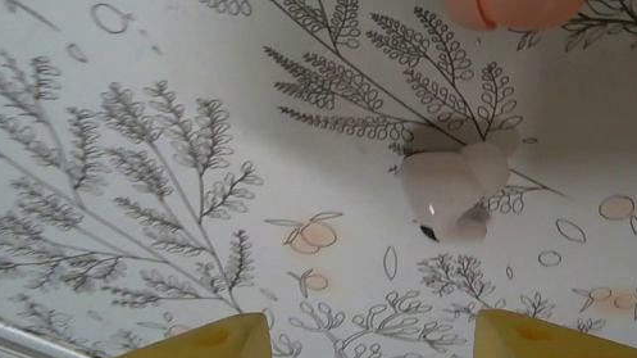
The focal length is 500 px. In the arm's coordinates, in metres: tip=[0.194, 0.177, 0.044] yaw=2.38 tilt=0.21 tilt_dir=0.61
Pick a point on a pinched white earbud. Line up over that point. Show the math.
Pinched white earbud: pixel (444, 182)
Going straight down, the gripper lands at: (375, 203)
Error right in the picture ≈ 0.014 m
Error up in the picture ≈ 0.017 m
Picture right, in the arm's axes = (cos(yaw), sin(yaw)) = (cos(2.38), sin(2.38)) = (-0.724, 0.690)
Picture up, in the arm's axes = (-sin(yaw), cos(yaw)) = (-0.690, -0.724)
Move = error right × picture right + error up × picture up = 0.014 × (-0.724, 0.690) + 0.017 × (-0.690, -0.724) = (-0.022, -0.003) m
New position = tip + move = (0.194, 0.177) + (-0.022, -0.003) = (0.172, 0.174) m
Distance to move = √((-0.022)² + (-0.003)²) = 0.022 m
Already lined up (within 0.02 m)? 0.022 ≥ 0.02, so no
